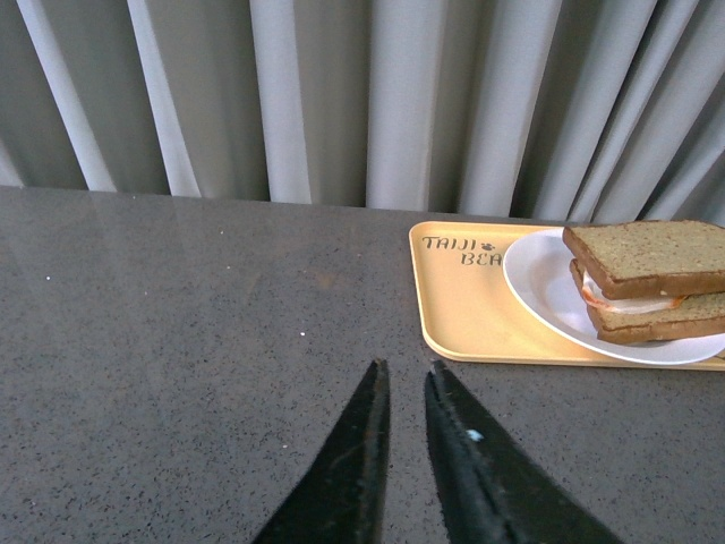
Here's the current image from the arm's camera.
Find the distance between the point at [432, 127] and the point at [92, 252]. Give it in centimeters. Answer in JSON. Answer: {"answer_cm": 41.7}
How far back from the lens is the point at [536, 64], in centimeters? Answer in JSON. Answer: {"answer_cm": 46.8}
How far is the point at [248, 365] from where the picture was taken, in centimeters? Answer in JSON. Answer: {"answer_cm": 37.6}
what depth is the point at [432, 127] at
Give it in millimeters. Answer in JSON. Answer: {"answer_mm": 534}
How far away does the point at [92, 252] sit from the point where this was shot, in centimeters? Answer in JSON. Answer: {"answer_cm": 50.9}
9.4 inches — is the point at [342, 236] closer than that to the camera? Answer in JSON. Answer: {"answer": false}
